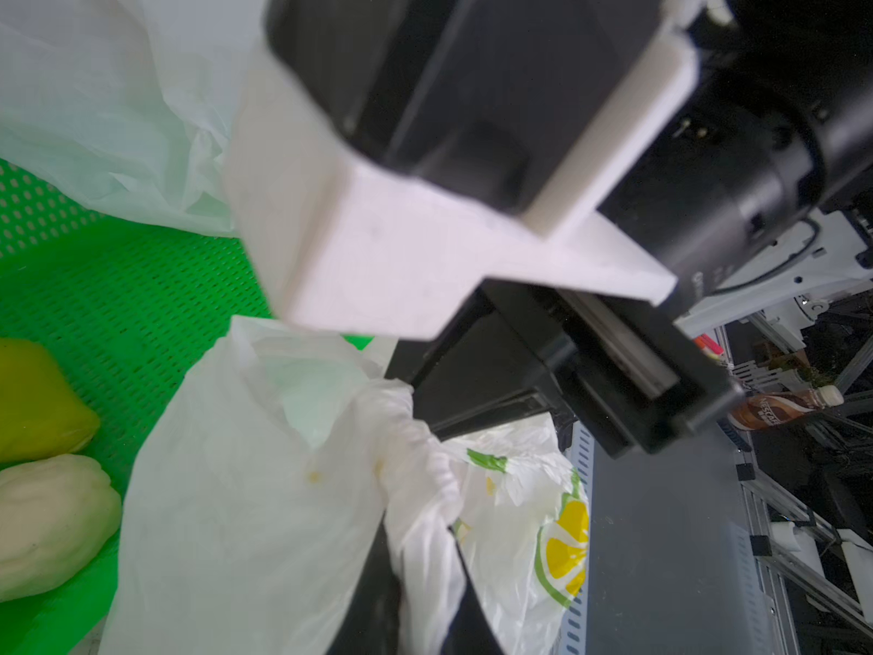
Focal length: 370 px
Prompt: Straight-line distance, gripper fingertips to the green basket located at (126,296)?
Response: 13.5 inches away.

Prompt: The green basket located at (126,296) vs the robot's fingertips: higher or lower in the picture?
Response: The green basket located at (126,296) is higher in the picture.

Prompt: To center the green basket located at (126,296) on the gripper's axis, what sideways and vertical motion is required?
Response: It's 9.9 inches left and 1.6 inches down in the gripper's frame.

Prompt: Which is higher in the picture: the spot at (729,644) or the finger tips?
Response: The finger tips are higher in the picture.

